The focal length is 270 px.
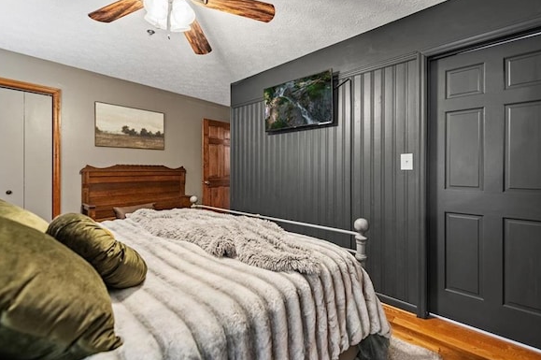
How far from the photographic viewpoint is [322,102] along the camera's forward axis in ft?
8.76

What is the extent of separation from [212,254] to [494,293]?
1.98m

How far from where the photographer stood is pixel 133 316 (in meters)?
0.87

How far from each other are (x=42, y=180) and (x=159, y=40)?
2.11 m

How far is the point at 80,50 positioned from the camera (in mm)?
2842

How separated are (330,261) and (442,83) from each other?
1732mm

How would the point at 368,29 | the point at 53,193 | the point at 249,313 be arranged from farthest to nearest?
the point at 53,193 → the point at 368,29 → the point at 249,313

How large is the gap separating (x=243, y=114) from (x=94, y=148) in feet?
6.46

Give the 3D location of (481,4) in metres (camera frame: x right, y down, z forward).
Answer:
(1.49, -1.24, 1.82)

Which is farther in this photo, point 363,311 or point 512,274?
point 512,274

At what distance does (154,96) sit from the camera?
4.00 metres

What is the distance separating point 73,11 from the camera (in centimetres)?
216

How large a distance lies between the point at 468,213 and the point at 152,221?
7.78ft

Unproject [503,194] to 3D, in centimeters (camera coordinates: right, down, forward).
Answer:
(161, 10, 183)

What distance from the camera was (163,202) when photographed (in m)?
4.07

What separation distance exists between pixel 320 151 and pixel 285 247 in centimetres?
157

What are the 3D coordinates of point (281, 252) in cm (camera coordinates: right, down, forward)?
(6, 36, 136)

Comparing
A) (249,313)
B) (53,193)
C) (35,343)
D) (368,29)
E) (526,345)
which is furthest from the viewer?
(53,193)

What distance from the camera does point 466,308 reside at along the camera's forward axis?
199 centimetres

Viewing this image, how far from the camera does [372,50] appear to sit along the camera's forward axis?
2384mm

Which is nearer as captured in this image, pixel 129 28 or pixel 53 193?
pixel 129 28

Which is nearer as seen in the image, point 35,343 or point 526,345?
point 35,343

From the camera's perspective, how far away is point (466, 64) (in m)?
1.96
